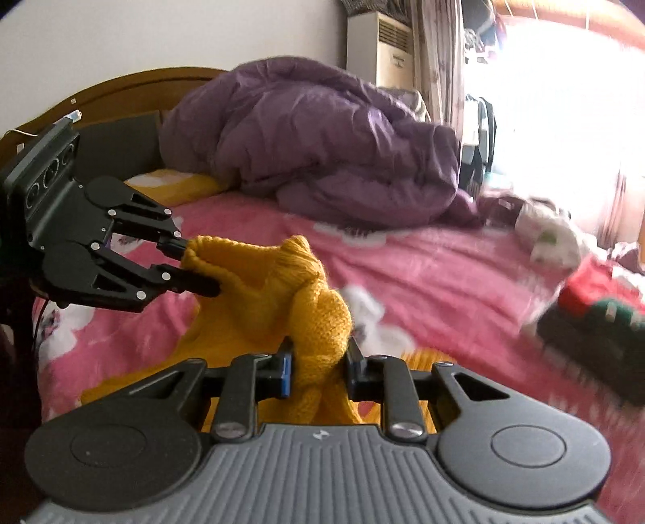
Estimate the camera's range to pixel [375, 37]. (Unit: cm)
Approx. 156.7 centimeters

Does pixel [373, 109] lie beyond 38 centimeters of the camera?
Yep

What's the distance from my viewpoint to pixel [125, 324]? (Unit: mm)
Approx. 361 millimeters

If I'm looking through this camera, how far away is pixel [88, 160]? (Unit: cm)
Approx. 95.0 centimeters

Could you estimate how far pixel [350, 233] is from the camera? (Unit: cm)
Approx. 68.5 centimeters

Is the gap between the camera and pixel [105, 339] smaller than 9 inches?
Nope

